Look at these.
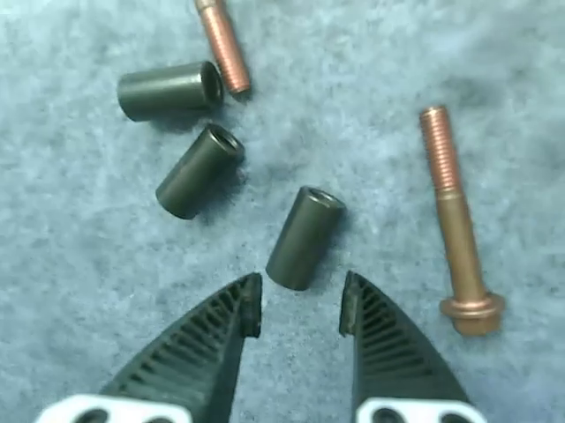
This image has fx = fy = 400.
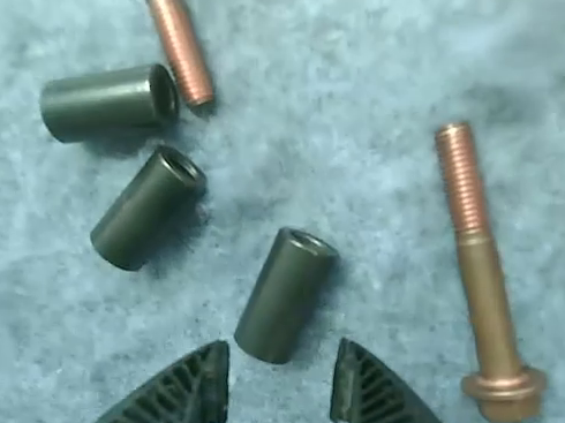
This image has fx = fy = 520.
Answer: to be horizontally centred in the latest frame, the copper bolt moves left.
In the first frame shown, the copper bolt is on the right.
